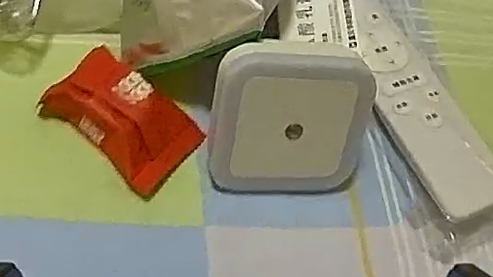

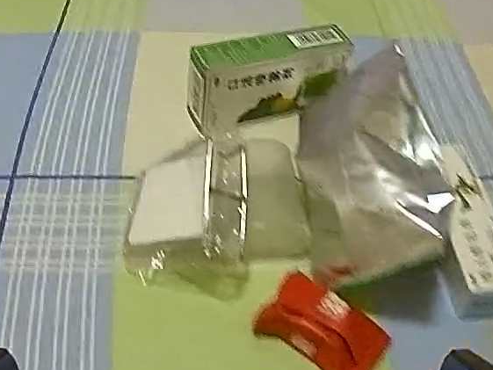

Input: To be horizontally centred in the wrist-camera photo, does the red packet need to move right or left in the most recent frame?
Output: left
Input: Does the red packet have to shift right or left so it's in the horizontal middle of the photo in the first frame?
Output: right
